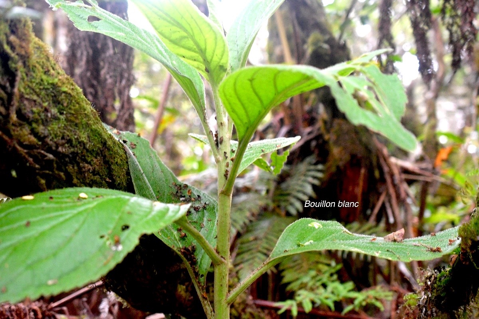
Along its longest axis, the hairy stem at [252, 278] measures 6 cm.
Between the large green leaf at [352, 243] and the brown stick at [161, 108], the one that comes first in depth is the large green leaf.
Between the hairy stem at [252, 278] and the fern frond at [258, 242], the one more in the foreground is the hairy stem.
